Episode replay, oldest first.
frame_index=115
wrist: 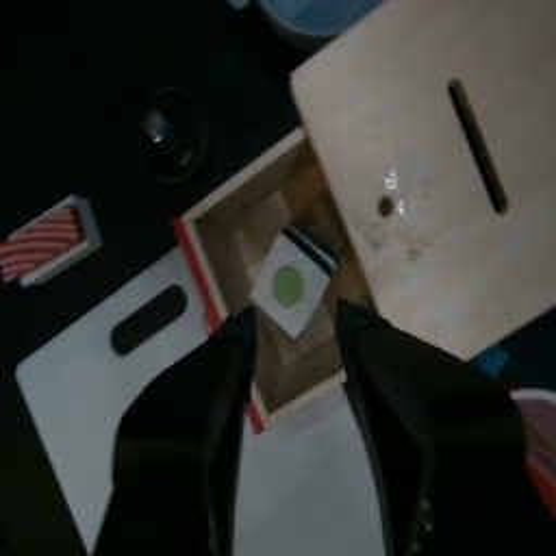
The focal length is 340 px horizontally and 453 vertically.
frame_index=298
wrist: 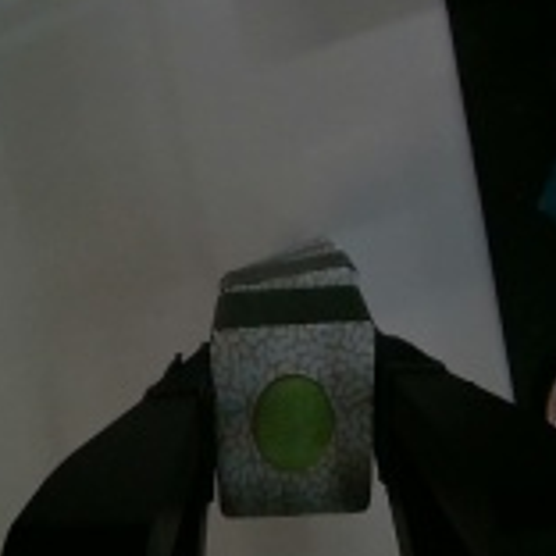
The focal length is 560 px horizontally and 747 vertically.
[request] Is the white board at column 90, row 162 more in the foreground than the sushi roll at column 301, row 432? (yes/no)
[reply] no
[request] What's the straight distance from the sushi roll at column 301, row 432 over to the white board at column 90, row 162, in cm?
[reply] 17.9
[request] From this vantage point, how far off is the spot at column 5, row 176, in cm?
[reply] 26.0
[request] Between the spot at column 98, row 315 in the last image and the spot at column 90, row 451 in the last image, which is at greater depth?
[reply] spot at column 98, row 315 in the last image
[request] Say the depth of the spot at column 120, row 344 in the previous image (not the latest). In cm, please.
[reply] 33.1
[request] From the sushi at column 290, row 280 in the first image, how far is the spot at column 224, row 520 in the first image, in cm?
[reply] 12.7
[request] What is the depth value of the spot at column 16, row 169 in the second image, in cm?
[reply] 25.9
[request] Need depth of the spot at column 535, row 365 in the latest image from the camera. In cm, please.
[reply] 25.6
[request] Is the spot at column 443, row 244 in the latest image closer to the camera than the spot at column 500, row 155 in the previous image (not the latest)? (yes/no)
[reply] no
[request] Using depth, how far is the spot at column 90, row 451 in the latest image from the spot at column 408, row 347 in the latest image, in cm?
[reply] 7.0
